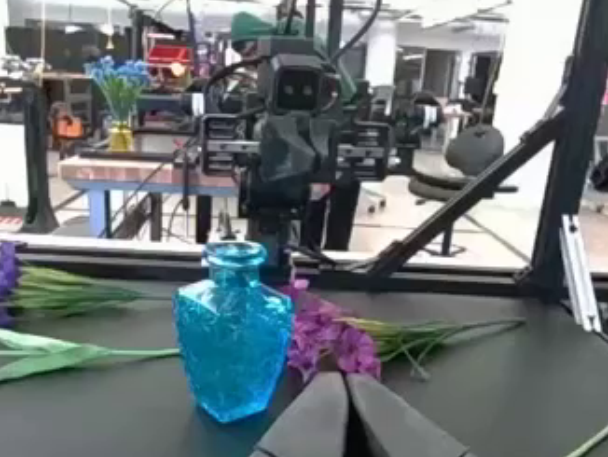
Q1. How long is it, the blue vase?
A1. 13.1 cm

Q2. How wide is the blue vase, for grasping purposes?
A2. 8.2 cm

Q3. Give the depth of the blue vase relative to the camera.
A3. 41.9 cm

